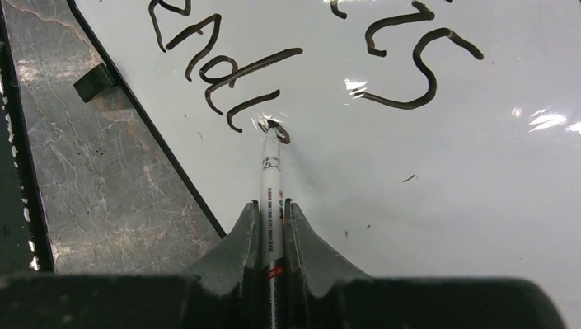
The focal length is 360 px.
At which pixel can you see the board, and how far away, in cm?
(467, 203), 16.5 cm

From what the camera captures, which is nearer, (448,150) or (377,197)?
(448,150)

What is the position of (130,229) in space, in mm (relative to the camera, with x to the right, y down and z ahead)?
(-110, 45, 239)

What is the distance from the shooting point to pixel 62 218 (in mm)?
228

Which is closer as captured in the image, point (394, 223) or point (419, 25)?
point (419, 25)

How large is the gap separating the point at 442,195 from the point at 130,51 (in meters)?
0.184

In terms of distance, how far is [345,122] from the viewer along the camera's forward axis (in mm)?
172

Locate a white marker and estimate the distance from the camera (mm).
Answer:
(273, 185), 152 mm

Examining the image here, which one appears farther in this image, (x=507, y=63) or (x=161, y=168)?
(x=161, y=168)

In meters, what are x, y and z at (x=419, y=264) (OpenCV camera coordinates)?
(0.066, 0.052, 0.186)

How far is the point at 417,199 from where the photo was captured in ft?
0.567

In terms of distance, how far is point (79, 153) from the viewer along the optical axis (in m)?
0.230

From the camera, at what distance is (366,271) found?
0.656 feet

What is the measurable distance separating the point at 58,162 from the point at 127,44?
0.093 meters

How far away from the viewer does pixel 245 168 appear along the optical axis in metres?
0.203

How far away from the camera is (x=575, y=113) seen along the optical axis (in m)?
0.137

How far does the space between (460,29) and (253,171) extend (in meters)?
0.121

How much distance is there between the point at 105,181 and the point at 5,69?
9.3 cm

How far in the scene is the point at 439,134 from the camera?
0.158 meters
